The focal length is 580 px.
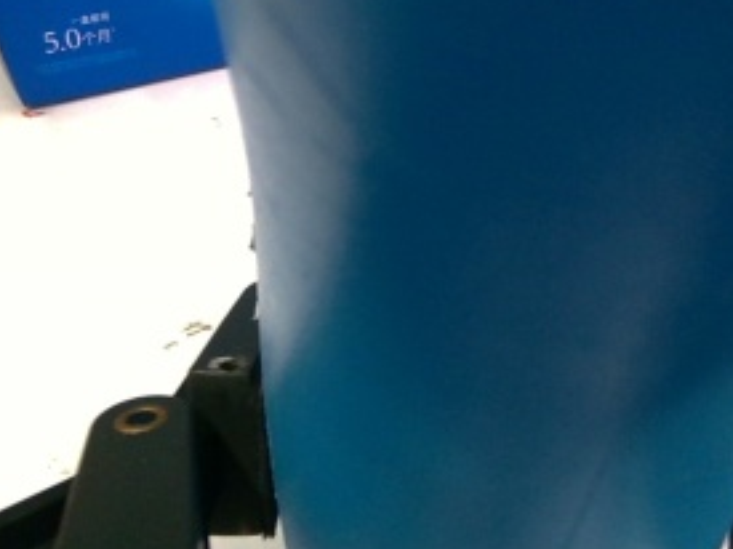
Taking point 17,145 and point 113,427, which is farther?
point 17,145

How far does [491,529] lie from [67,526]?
43 mm

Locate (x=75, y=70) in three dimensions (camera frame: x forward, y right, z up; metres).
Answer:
(0.303, -0.148, 0.104)

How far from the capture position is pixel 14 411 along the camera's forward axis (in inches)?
6.58

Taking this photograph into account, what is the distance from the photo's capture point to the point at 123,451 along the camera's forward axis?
70 millimetres

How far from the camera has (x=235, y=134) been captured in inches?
11.25

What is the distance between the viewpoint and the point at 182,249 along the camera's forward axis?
0.723 feet

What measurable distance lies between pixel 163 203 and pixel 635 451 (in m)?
0.223

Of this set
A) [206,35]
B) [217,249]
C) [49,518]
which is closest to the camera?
[49,518]

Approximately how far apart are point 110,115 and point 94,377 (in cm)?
17.3

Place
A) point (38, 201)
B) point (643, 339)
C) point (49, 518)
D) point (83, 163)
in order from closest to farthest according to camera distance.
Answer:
1. point (643, 339)
2. point (49, 518)
3. point (38, 201)
4. point (83, 163)

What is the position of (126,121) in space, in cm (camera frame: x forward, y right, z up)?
(29.6, -12.0, 7.7)

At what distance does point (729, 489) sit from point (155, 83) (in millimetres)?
336

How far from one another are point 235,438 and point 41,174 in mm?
228

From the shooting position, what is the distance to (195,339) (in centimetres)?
18.7

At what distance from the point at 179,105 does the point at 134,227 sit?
10.7cm

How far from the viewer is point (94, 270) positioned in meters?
0.212

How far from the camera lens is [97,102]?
311 mm

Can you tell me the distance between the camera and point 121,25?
302 millimetres

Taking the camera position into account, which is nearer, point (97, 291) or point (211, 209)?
point (97, 291)

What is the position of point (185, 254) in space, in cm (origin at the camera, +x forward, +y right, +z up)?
(21.8, -6.7, 0.7)

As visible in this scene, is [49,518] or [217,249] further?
[217,249]

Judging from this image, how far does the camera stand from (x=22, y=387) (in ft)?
0.569
